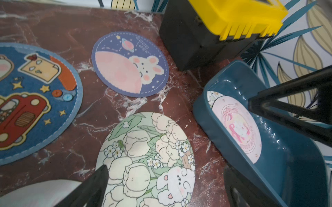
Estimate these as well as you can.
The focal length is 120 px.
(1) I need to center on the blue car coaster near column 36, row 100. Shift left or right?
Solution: Left
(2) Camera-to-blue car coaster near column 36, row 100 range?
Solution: Roughly 178 mm
